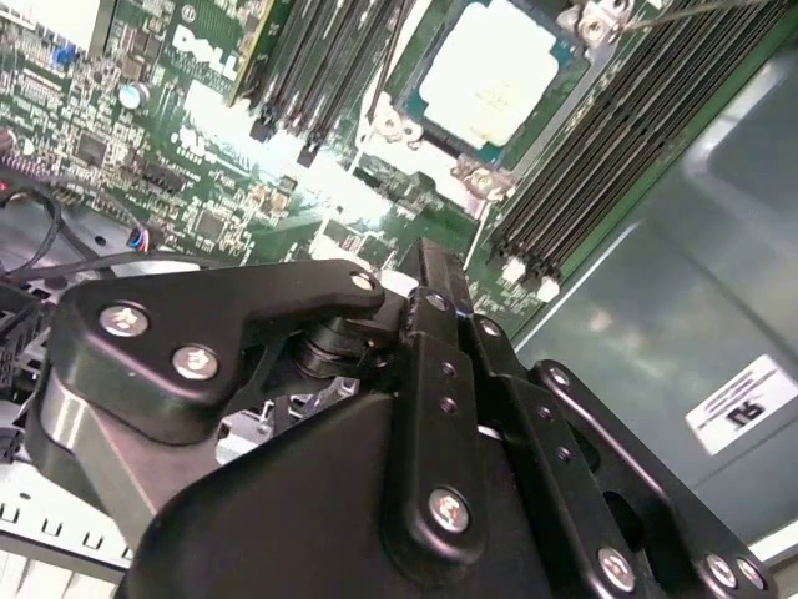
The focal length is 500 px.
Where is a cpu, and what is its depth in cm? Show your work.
Location: (493, 75)
Endpoints: (443, 45), (536, 103)
Apparent size = sqrt((536 - 443)**2 + (103 - 45)**2) = 110 px
Physical size ~ 4.4 cm
Depth = focal length * physical size / apparent size = 500 * 4.4 / 110 = 20.0 cm
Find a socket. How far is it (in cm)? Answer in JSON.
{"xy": [397, 125], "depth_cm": 20.7}
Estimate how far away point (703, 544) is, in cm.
8.4
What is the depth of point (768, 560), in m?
0.118
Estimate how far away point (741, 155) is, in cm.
19.3
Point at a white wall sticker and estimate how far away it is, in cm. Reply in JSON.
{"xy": [742, 404], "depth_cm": 14.4}
